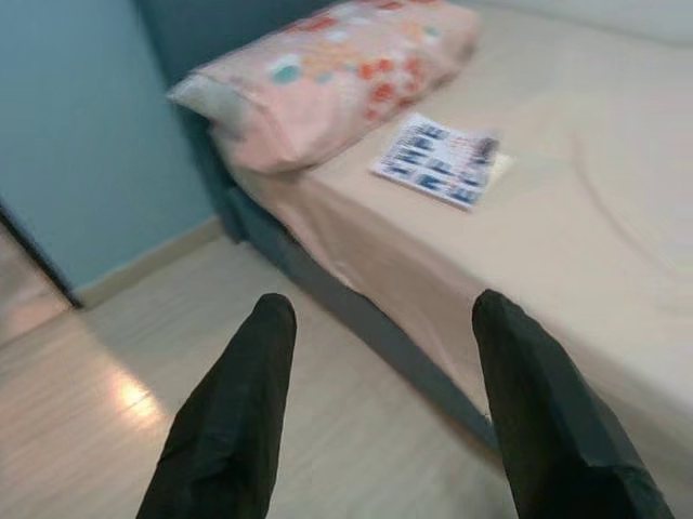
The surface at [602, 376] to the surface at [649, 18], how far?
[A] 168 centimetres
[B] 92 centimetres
B
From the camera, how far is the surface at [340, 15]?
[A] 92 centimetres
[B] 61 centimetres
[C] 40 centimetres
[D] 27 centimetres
A
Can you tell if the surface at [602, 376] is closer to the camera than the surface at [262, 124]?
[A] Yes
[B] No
A
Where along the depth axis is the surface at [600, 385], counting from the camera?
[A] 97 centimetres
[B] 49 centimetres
B
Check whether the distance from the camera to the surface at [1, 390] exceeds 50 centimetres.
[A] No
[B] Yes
B
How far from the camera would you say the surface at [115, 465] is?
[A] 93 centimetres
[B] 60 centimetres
A
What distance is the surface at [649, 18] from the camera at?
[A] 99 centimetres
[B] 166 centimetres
A
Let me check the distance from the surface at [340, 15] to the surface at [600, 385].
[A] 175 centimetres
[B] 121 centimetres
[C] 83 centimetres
C
